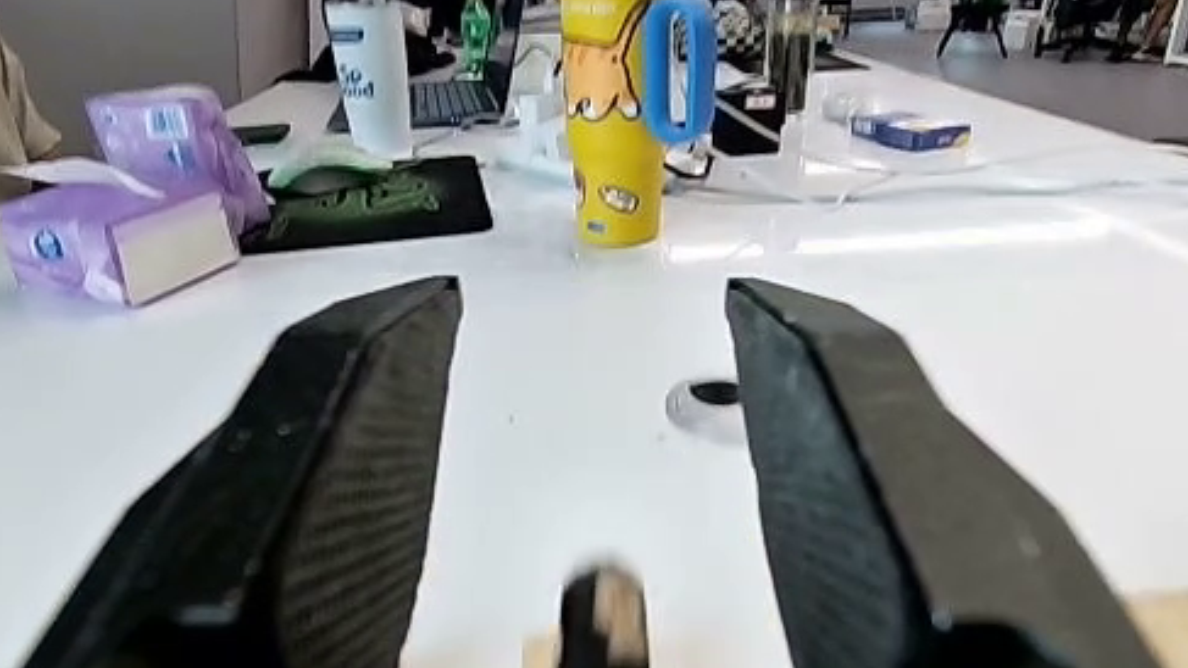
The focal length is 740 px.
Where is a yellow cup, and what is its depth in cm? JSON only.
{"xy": [620, 13], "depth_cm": 51.7}
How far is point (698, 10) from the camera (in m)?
0.492
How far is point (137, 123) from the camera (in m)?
0.589
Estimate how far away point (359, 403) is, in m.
0.066
